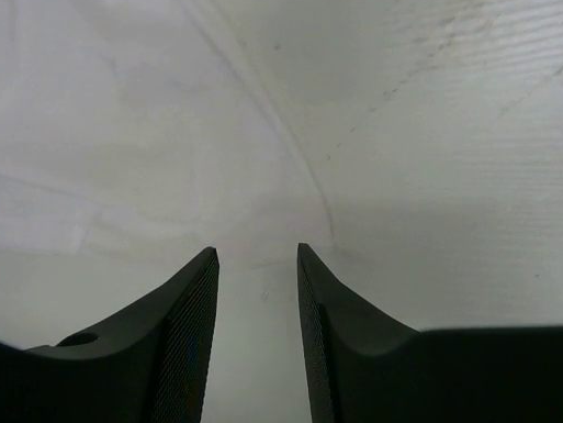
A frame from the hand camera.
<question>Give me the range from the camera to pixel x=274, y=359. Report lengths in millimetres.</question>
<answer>About 228 millimetres.</answer>
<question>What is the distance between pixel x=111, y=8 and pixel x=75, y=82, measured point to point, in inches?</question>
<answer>roughly 2.0 inches</answer>
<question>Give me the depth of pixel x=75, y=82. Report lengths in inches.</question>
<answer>The depth is 9.9 inches.</answer>
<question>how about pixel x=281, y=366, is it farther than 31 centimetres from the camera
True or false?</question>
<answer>False.</answer>
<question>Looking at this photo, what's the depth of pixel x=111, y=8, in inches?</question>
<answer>The camera is 9.2 inches from pixel x=111, y=8.</answer>
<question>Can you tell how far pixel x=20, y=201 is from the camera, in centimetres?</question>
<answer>The camera is 28.4 centimetres from pixel x=20, y=201.</answer>
